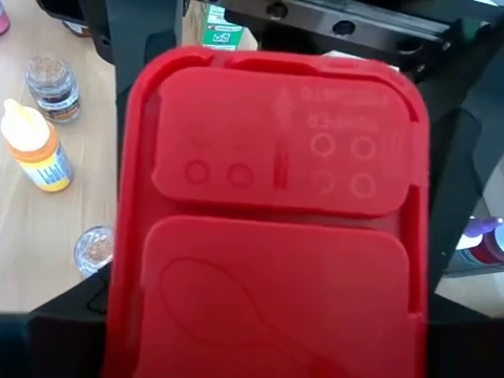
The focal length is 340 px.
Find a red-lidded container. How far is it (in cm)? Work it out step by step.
Pixel: (269, 274)
Edges: (119, 212), (426, 217)
Apparent size = √((426 − 119)² + (217 − 212)²) = 307 px
Physical size ≈ 4.7 cm
Depth = focal length × physical size ÷ apparent size = 340 × 4.7 ÷ 307 = 5.2 cm
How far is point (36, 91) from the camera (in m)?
0.287
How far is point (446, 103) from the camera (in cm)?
8.4
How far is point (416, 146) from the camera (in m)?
0.053
